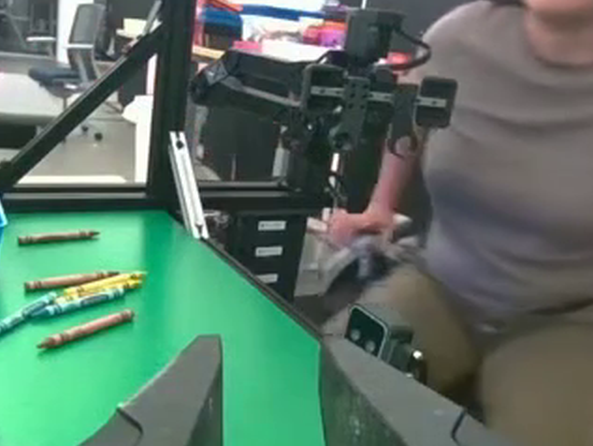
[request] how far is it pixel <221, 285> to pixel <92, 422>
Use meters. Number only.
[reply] 0.244
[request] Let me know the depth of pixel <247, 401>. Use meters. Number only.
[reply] 0.411
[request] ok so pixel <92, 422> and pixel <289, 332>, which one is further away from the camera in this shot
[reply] pixel <289, 332>
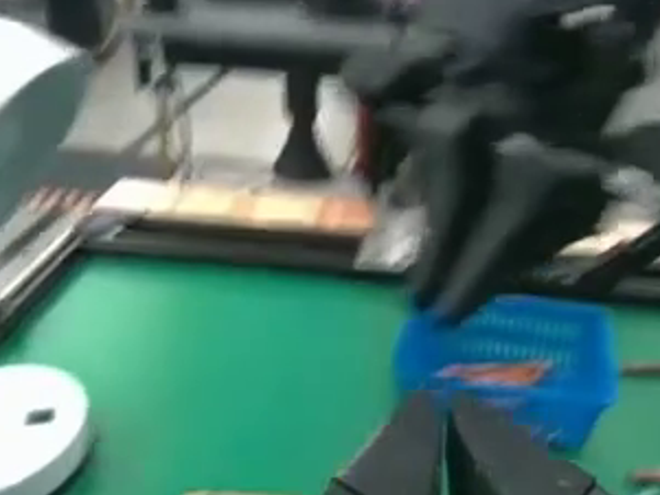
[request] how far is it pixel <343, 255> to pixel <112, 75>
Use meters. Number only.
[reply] 3.629
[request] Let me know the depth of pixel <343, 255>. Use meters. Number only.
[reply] 0.705
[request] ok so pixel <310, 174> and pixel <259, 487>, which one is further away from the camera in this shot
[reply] pixel <310, 174>
